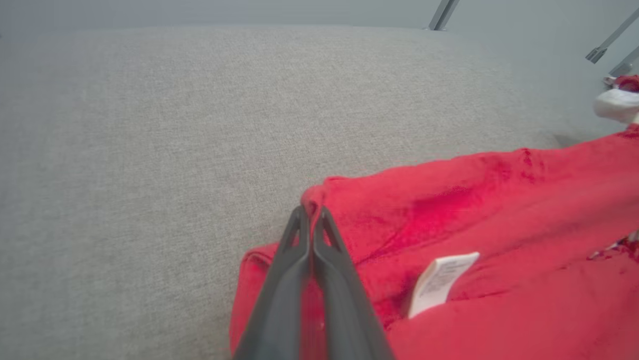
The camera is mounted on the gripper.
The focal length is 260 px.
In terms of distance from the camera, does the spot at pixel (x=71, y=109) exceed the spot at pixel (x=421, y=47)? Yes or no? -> no
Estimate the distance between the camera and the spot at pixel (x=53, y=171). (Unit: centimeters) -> The distance between the lens and the spot at pixel (x=53, y=171) is 13.8 centimeters.
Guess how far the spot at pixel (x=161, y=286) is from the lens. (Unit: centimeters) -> The camera sees the spot at pixel (x=161, y=286) at a depth of 11.8 centimeters.
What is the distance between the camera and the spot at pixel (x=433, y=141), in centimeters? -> The estimated depth of the spot at pixel (x=433, y=141) from the camera is 21.2 centimeters.
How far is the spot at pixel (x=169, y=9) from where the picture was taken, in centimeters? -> From the lens, the spot at pixel (x=169, y=9) is about 42.7 centimeters away.
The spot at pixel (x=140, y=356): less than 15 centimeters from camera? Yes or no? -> yes
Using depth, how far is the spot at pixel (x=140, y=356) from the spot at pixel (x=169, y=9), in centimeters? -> The Euclidean distance from the spot at pixel (x=140, y=356) to the spot at pixel (x=169, y=9) measures 52.1 centimeters.
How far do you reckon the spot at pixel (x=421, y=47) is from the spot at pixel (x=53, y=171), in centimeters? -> Straight-line distance, the spot at pixel (x=421, y=47) to the spot at pixel (x=53, y=171): 36.1 centimeters.
